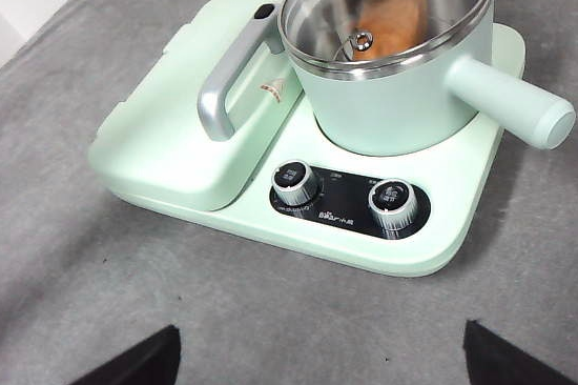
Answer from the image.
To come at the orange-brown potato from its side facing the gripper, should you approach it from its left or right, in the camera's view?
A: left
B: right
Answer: A: left
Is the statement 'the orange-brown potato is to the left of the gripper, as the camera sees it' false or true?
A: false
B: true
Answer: A: false
